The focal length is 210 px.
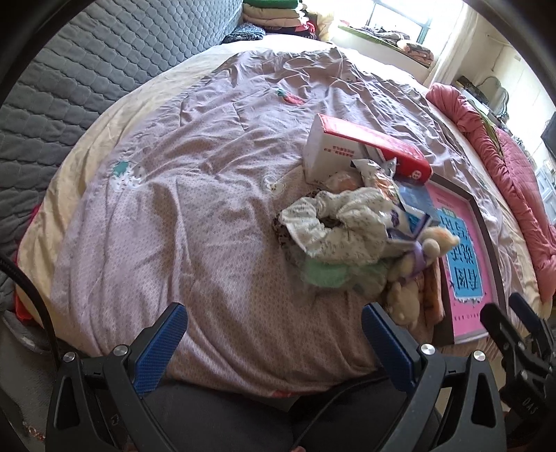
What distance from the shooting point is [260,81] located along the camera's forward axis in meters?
0.425

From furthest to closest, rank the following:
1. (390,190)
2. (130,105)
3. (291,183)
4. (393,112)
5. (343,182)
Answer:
1. (393,112)
2. (130,105)
3. (291,183)
4. (343,182)
5. (390,190)

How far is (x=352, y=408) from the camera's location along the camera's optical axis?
15.5 cm

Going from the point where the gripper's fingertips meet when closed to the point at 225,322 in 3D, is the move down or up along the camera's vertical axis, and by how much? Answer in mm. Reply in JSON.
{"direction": "down", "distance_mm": 38}

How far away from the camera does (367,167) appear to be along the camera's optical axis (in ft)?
0.701

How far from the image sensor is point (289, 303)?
19.5cm

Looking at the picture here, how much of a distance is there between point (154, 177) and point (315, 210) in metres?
0.214

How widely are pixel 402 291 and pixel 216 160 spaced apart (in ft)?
0.939

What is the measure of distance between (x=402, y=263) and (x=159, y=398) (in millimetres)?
272

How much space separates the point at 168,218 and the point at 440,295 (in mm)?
330

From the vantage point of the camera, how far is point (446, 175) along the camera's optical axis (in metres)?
0.378

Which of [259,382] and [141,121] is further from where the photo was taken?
[141,121]

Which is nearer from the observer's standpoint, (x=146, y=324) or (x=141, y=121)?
(x=146, y=324)

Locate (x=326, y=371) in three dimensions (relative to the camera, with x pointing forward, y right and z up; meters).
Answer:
(0.180, 0.051, -0.128)

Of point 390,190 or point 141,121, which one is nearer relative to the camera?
point 390,190

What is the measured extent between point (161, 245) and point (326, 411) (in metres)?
0.252

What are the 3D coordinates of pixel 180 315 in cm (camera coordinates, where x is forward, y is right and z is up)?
(10.2, -5.1, -3.9)

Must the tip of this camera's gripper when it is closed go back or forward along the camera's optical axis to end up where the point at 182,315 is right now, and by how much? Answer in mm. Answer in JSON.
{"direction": "back", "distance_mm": 26}

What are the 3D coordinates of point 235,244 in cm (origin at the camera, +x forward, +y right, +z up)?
(21.4, -4.1, -0.1)

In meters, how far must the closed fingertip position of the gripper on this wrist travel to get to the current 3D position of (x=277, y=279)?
0.074

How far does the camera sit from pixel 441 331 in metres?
0.191

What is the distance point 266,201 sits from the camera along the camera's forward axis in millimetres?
240

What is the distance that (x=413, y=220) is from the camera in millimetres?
188

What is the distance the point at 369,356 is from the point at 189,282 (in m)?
0.203

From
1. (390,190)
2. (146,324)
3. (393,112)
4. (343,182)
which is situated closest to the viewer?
(146,324)

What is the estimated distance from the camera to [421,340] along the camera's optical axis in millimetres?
196

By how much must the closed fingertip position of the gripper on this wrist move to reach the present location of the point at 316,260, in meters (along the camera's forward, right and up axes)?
(0.059, 0.036, 0.019)
